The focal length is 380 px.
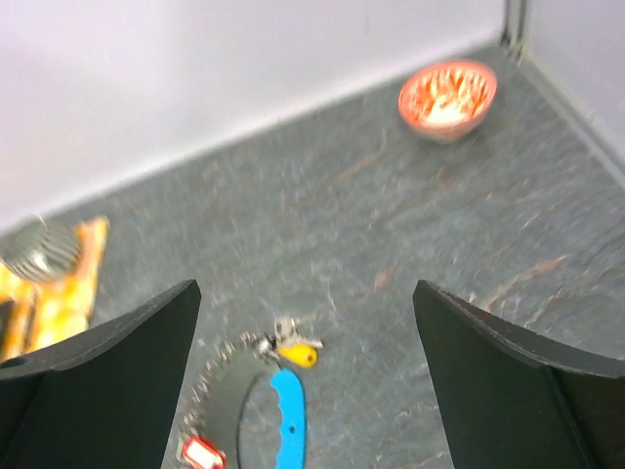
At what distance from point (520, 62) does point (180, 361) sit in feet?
2.014

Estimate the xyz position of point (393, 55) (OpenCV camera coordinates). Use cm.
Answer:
(13.2, -28.9, 60.8)

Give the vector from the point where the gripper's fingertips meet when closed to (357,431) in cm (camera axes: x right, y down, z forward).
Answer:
(4.6, 16.2, 20.5)

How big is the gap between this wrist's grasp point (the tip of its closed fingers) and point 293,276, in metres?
0.322

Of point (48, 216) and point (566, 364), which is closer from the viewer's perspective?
point (566, 364)

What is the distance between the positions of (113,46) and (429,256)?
1.691 feet

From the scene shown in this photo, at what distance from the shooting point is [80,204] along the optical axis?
2.342 ft

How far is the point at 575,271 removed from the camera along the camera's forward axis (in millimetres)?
363

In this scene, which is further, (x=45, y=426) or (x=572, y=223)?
(x=572, y=223)

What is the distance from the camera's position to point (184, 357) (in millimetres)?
133

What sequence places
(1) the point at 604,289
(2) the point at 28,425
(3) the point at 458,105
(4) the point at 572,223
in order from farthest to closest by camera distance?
1. (3) the point at 458,105
2. (4) the point at 572,223
3. (1) the point at 604,289
4. (2) the point at 28,425

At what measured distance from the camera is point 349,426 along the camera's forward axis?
1.176 feet

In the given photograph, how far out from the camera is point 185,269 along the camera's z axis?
0.537 metres

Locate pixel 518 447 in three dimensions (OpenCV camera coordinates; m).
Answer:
(0.042, 0.043, 0.077)

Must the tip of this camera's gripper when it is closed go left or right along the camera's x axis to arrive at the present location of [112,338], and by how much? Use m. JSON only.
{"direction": "left", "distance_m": 0.045}

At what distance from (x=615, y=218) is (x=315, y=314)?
1.055 ft

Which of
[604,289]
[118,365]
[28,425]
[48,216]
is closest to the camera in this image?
[28,425]

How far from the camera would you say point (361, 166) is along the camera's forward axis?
526 millimetres

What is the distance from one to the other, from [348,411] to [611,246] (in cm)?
30.0

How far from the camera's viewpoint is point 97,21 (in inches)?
19.99

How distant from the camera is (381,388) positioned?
36.7cm

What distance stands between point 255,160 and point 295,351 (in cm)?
32.0

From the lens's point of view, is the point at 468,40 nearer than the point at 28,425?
No

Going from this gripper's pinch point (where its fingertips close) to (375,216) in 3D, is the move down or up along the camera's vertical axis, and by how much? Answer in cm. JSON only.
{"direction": "up", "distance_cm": 4.4}

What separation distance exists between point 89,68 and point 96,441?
0.623 meters

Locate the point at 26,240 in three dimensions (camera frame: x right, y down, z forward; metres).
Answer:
(-0.439, 0.008, 0.584)

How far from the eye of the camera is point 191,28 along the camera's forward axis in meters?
0.533
